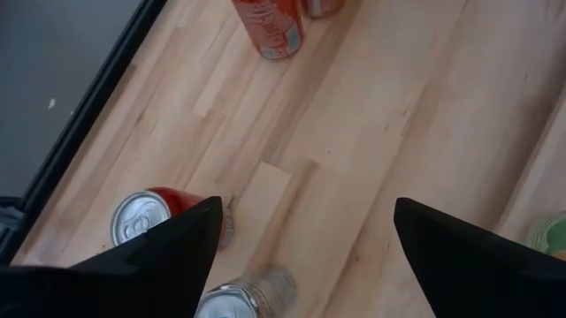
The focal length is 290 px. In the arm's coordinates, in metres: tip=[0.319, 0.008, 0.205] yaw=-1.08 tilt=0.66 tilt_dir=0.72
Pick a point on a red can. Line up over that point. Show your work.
Red can: at (145, 217)
Going straight down, the gripper lands at: (329, 235)
Gap right in the picture: about -0.135 m
Gap up in the picture: about 0.008 m
Picture right, in the arm's axes = (cos(yaw), sin(yaw)) = (cos(-1.08), sin(-1.08)) = (0.471, -0.882)
Picture up, in the arm's axes = (-sin(yaw), cos(yaw)) = (0.882, 0.471)
Move = gap right * picture right + gap up * picture up = -0.135 * (0.471, -0.882) + 0.008 * (0.882, 0.471) = (-0.057, 0.123) m
New position = tip + move = (0.319, 0.008) + (-0.057, 0.123) = (0.262, 0.131) m
Distance to move = sqrt((-0.057)^2 + 0.123^2) = 0.136 m
Lined up before moving (within 0.02 m)? 0.136 >= 0.02, so no
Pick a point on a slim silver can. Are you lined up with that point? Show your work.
Slim silver can: at (243, 296)
Going straight down, the gripper lands at: (329, 235)
Gap right in the picture: about -0.054 m
Gap up in the picture: about -0.045 m
Picture right, in the arm's axes = (cos(yaw), sin(yaw)) = (cos(-1.08), sin(-1.08)) = (0.471, -0.882)
Picture up, in the arm's axes = (-sin(yaw), cos(yaw)) = (0.882, 0.471)
Move = gap right * picture right + gap up * picture up = -0.054 * (0.471, -0.882) + (-0.045) * (0.882, 0.471) = (-0.065, 0.026) m
New position = tip + move = (0.319, 0.008) + (-0.065, 0.026) = (0.254, 0.034) m
Distance to move = sqrt((-0.065)^2 + 0.026^2) = 0.070 m
Lined up (within 0.02 m)? 0.070 >= 0.02, so no
